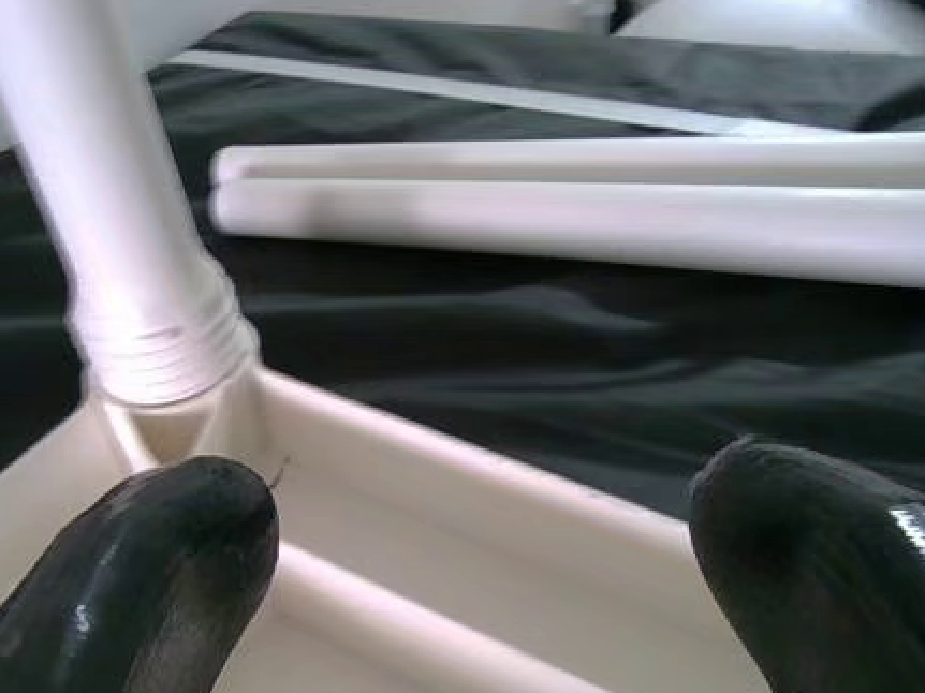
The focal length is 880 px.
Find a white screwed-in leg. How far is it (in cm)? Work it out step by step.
Position in the image: (162, 333)
Edge pixels: (31, 180), (160, 128)
Size in the image = sqrt((160 - 31)^2 + (180 - 128)^2) = 139 px
Real size: about 4.0 cm
Depth = focal length * real size / size in the image = 880 * 4.0 / 139 = 25.3 cm
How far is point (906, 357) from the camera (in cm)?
33.7
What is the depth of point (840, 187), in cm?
36.6
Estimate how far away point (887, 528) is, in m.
0.069
